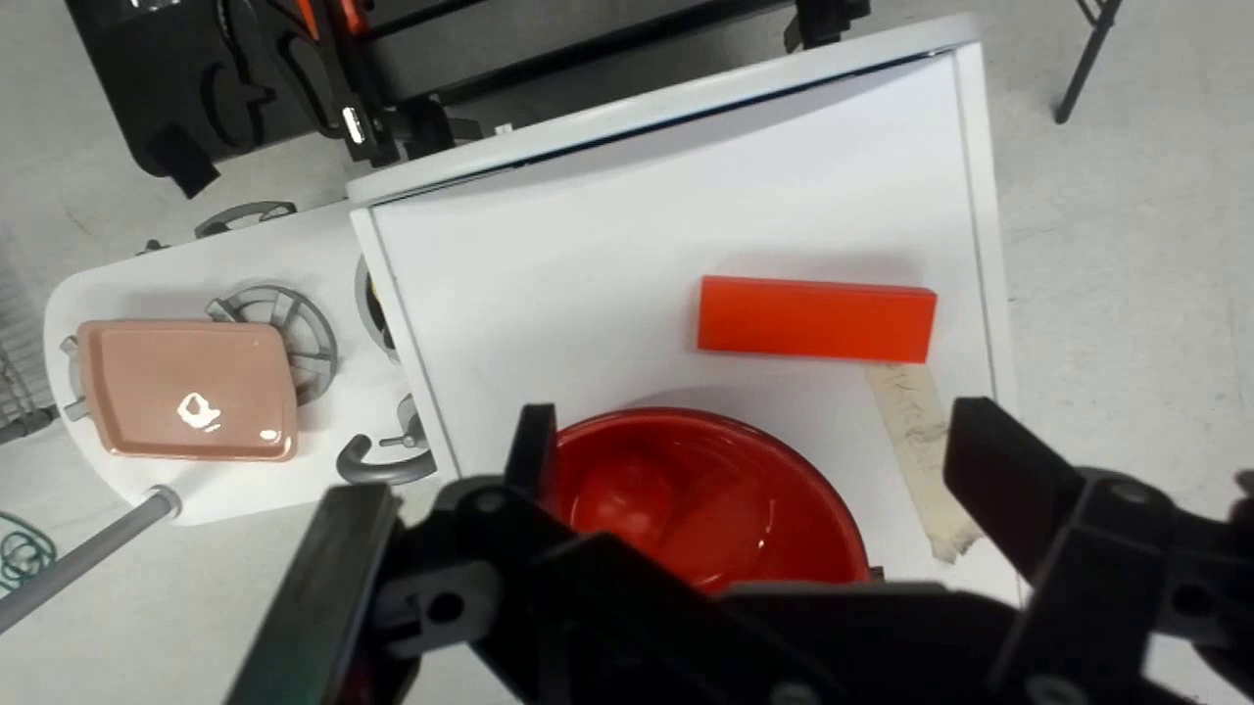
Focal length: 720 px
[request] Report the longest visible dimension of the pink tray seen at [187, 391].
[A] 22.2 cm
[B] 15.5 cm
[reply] [A]
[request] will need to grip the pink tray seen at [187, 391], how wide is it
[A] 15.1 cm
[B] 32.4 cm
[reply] [A]
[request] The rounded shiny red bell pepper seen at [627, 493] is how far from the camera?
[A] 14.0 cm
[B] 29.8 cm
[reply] [B]
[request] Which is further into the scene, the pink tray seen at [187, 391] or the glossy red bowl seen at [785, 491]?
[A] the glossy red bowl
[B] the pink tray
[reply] [B]
